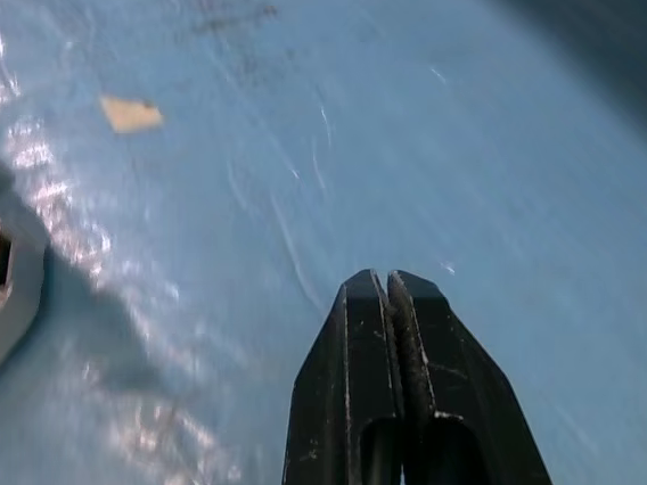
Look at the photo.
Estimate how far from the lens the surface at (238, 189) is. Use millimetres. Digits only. 227
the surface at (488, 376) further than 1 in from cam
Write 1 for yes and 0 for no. 1
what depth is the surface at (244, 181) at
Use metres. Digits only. 0.230
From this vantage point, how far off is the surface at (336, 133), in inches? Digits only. 10.0
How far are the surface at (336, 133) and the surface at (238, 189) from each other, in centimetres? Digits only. 6.7
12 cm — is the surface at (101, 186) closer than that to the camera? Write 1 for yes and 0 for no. 0
